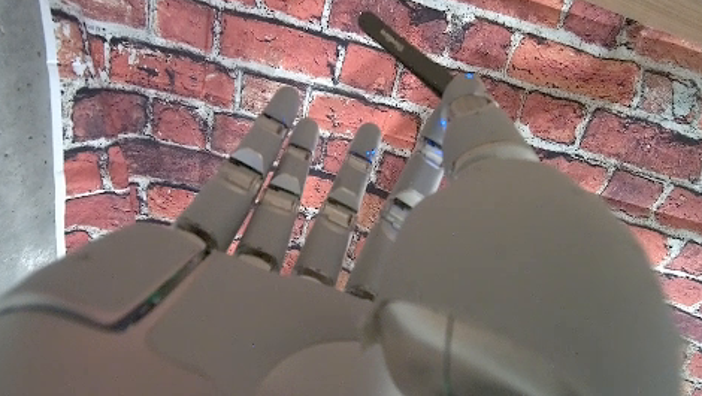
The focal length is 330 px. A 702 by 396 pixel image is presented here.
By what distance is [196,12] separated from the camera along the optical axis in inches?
18.42

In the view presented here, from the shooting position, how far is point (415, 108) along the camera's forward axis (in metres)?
0.551

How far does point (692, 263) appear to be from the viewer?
56.7 cm

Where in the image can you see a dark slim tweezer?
(405, 57)

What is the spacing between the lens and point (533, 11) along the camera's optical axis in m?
0.502

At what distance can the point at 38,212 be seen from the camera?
48.9cm

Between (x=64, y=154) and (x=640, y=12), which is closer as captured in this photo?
(x=64, y=154)

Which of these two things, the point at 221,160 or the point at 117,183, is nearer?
the point at 117,183

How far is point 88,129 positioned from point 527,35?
0.615m

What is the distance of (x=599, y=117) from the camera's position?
1.691ft

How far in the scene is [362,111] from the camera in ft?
1.802

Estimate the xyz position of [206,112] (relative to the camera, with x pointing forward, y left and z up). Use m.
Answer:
(0.516, 0.231, 0.125)

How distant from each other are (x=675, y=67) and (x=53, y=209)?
38.69 inches

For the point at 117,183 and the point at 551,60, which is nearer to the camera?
the point at 117,183

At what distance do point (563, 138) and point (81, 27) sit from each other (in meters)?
0.661

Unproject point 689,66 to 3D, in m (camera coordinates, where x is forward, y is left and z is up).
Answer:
(0.519, -0.495, 0.178)

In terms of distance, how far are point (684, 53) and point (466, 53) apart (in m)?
0.314

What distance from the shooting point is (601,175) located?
529 mm
